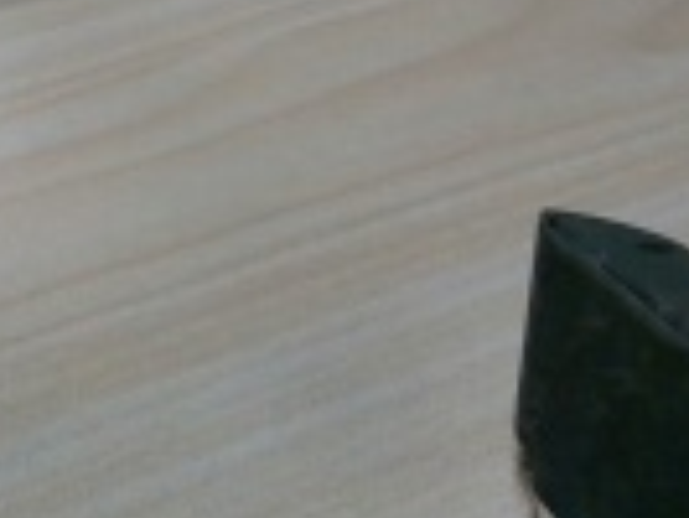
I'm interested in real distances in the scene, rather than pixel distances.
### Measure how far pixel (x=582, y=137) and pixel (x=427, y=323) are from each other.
5.1 cm

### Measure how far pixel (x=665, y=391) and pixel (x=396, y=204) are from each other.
9.1 cm

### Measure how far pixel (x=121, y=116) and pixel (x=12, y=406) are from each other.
5.9 cm

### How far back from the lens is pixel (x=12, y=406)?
13.8 cm

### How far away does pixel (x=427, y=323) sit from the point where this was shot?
15.9 cm

